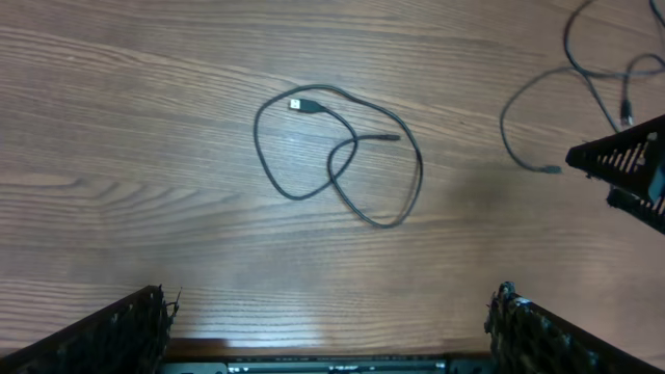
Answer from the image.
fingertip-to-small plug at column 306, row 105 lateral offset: 4 centimetres to the left
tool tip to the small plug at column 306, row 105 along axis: 38 centimetres
